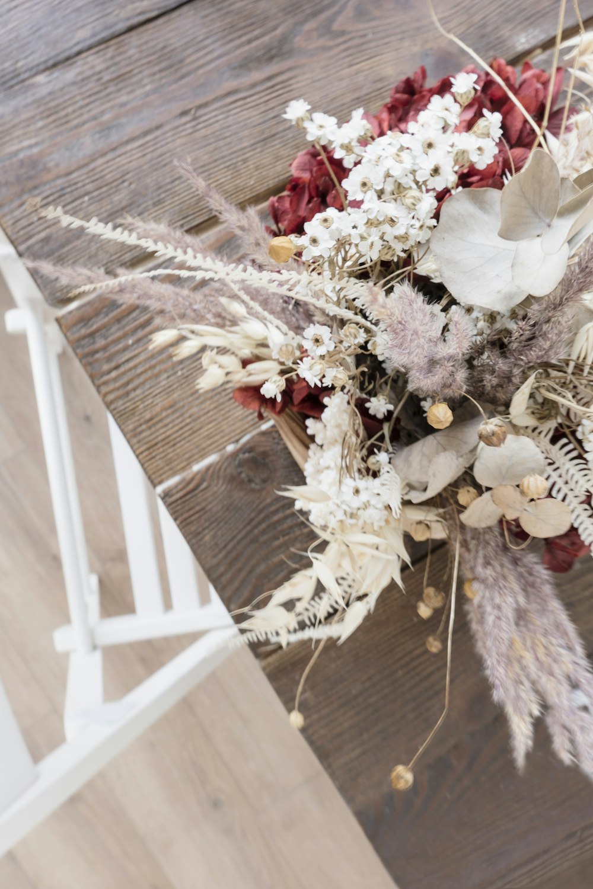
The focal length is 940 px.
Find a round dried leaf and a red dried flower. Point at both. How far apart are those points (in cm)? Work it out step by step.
Round dried leaf: pixel (507, 461), depth ~ 68.7 cm
Red dried flower: pixel (407, 109), depth ~ 85.1 cm
Offset across the image ~ 32.1 cm
Depth offset = 85.1 - 68.7 = 16.4 cm
Distance = sqrt(offset across the image**2 + depth offset**2) = sqrt(32.1**2 + 16.4**2) = 36.0 cm
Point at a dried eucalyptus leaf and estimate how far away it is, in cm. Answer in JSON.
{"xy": [475, 250], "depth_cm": 68.0}
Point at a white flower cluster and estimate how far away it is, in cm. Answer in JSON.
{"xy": [393, 177], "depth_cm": 67.0}
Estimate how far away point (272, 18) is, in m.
1.117
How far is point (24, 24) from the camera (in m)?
1.097
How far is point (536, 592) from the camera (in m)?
0.756
